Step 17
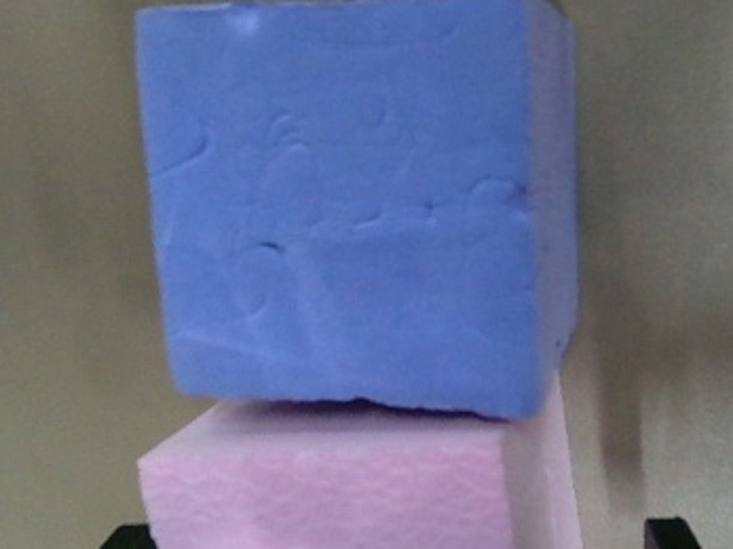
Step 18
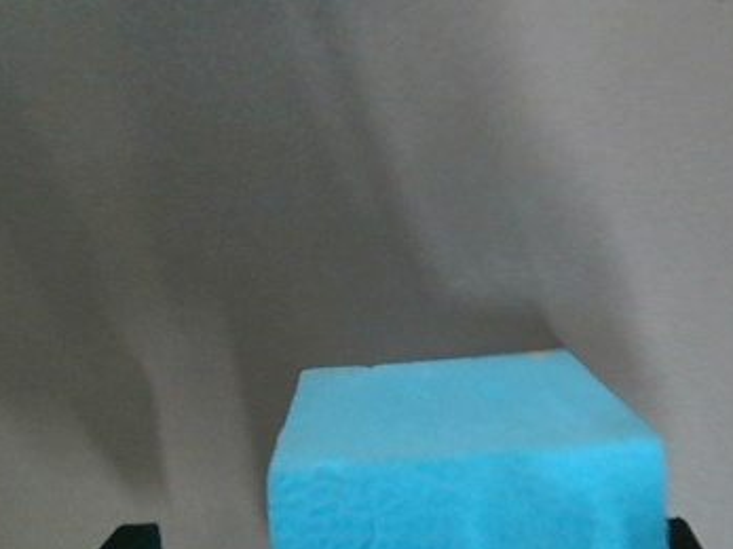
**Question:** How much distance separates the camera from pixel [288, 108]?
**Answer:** about 170 millimetres

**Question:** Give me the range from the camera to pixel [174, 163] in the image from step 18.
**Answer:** about 172 millimetres

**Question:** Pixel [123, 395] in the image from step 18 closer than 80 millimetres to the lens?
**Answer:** no

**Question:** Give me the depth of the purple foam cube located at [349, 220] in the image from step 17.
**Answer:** about 117 millimetres

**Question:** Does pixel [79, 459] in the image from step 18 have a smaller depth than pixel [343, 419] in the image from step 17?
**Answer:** no

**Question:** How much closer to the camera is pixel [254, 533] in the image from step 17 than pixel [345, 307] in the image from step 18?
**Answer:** 43 millimetres

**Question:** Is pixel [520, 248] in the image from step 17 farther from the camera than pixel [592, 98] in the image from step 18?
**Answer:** no

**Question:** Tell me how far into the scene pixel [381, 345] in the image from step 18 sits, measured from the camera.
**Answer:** about 177 millimetres

